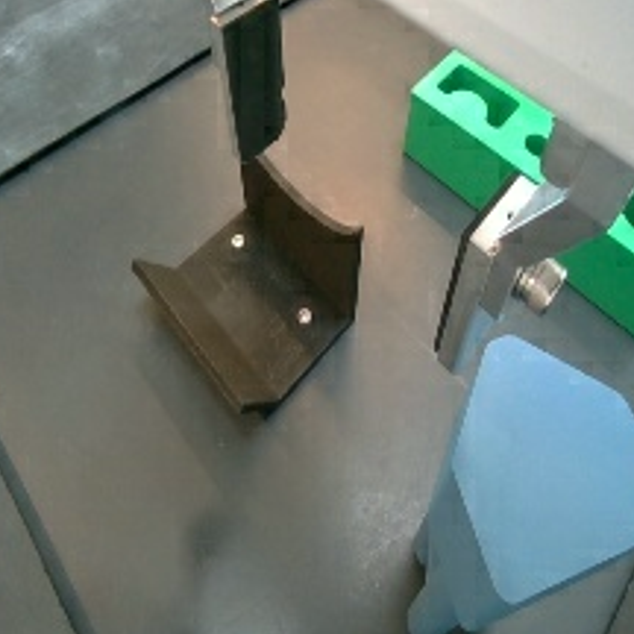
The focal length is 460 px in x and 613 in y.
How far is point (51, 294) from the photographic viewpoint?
1.150 ft

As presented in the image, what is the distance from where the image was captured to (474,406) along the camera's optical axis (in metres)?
0.146

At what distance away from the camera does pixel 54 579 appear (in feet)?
0.865

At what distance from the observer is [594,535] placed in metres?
0.128

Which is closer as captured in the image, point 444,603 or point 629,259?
point 444,603

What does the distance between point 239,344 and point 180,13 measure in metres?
0.301

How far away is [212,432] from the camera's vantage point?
30.2 cm

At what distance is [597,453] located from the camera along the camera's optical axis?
0.455 ft

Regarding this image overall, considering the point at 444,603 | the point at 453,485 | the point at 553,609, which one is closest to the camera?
the point at 453,485

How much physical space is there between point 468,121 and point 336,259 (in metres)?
0.152

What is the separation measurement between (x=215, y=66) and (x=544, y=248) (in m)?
0.454

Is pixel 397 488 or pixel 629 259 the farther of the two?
pixel 629 259

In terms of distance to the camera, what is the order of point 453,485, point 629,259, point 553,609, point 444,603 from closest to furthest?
point 453,485, point 444,603, point 553,609, point 629,259

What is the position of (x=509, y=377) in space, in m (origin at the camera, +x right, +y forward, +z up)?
(0.064, 0.151, -0.015)

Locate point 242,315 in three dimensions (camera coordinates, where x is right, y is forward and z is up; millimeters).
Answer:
(-54, 335, 1)

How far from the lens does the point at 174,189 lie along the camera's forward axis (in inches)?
15.77

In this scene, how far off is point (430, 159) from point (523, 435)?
0.968 feet

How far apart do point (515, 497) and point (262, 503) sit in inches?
7.12

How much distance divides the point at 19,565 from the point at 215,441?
11.5 centimetres

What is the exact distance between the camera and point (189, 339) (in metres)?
0.291

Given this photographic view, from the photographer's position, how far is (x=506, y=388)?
0.488ft

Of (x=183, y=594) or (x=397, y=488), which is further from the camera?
(x=397, y=488)

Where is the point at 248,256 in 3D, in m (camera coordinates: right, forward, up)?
(-0.054, 0.358, 0.035)
